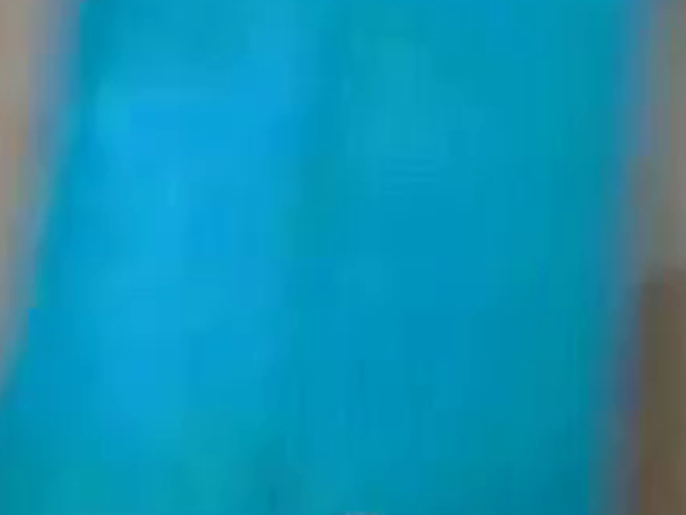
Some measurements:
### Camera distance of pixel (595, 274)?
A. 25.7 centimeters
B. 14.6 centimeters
B

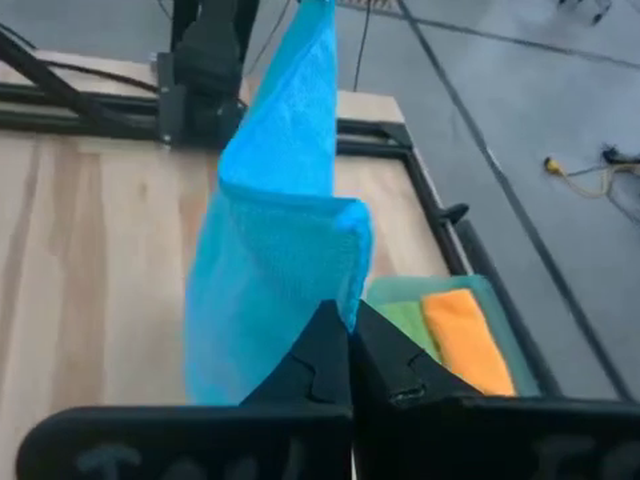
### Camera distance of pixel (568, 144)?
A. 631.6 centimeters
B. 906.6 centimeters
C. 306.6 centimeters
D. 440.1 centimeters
C

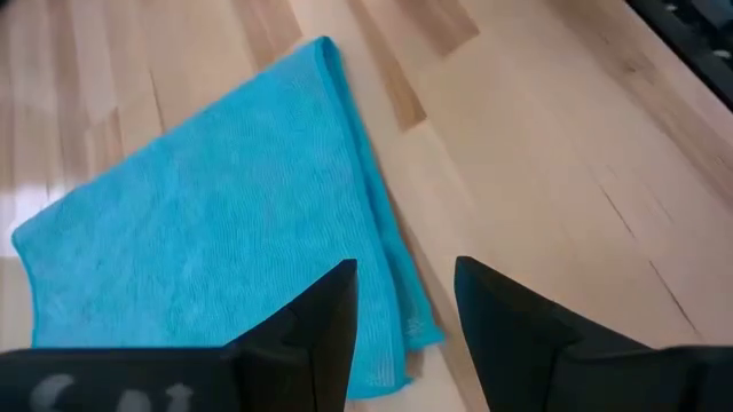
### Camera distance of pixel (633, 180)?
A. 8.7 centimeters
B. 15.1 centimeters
B

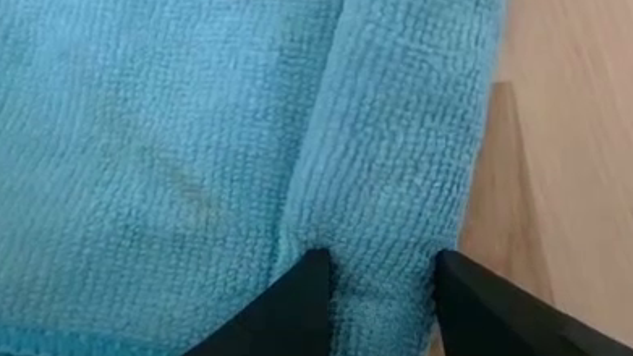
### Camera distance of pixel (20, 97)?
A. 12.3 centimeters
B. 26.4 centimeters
A

